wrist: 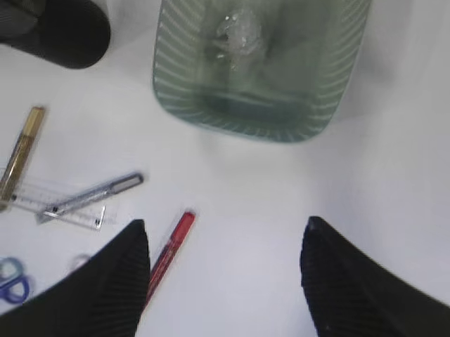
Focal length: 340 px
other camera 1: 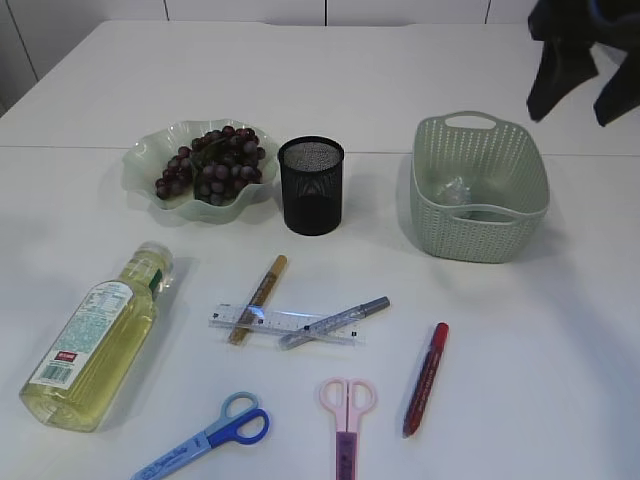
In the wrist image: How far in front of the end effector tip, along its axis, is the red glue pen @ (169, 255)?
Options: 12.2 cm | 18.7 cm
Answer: 18.7 cm
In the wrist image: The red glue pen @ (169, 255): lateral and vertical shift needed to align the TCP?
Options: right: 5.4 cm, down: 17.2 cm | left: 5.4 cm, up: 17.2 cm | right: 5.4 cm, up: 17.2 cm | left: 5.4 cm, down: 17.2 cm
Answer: left: 5.4 cm, down: 17.2 cm
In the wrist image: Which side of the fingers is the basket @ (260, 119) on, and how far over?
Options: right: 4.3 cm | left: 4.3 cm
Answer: right: 4.3 cm
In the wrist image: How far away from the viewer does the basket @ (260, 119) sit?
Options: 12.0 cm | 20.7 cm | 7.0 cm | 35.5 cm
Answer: 35.5 cm
